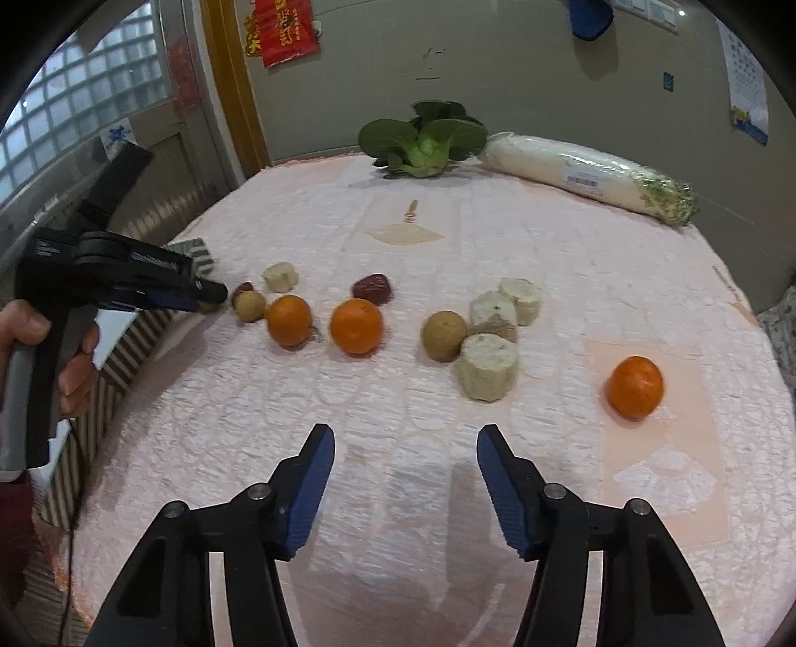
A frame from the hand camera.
### On the horizontal interval spanning the centers of the tan round fruit located at (443, 333) and the small orange fruit located at (634, 389), which end, left or right, is the tan round fruit located at (443, 333) at?
Left

### Was the camera aimed too far left to have the small orange fruit located at (634, 389) centred?
Yes

